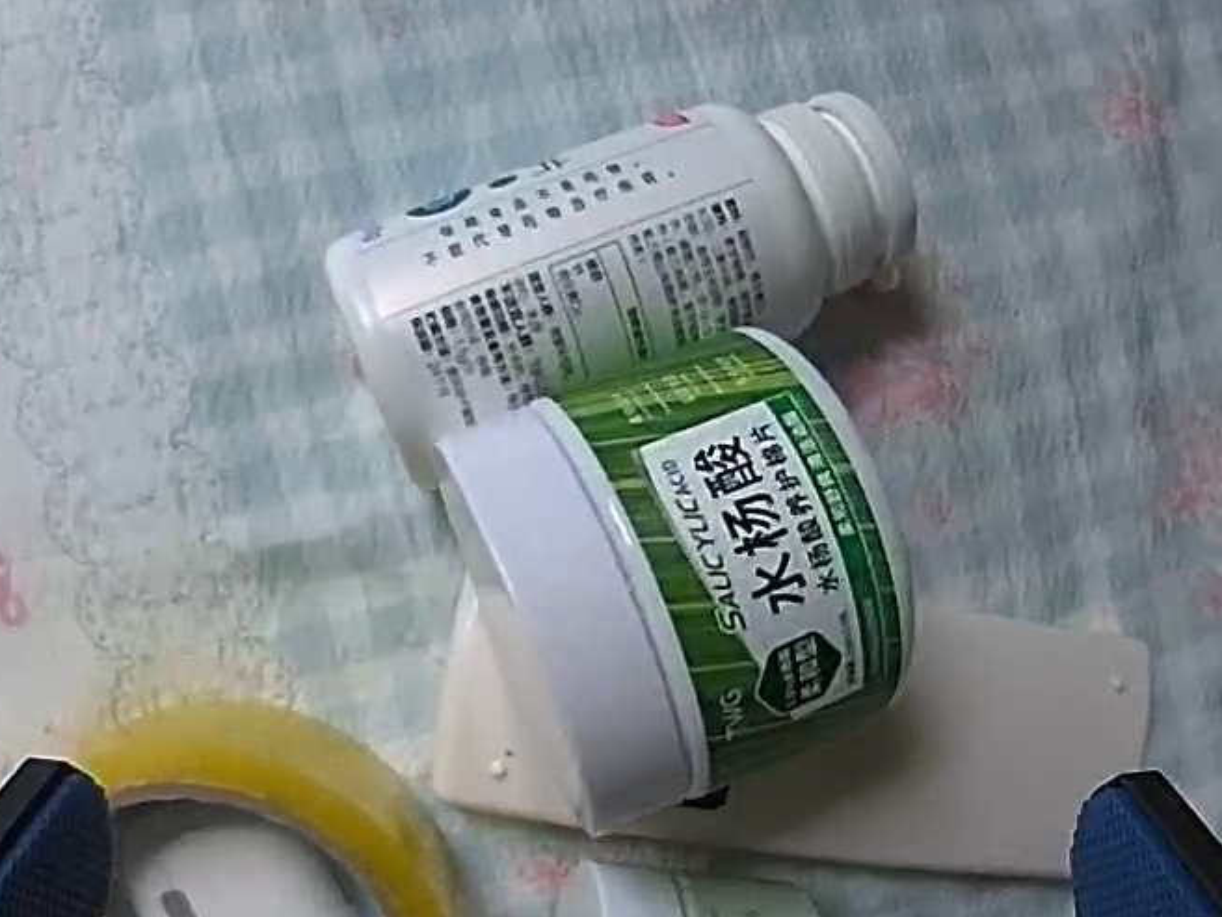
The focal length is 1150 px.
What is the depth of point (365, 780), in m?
0.209
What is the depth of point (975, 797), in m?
0.227
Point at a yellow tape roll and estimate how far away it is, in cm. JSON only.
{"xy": [261, 759], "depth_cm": 18.8}
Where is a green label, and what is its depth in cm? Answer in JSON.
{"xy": [737, 482], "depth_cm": 15.9}
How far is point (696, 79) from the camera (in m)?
0.238
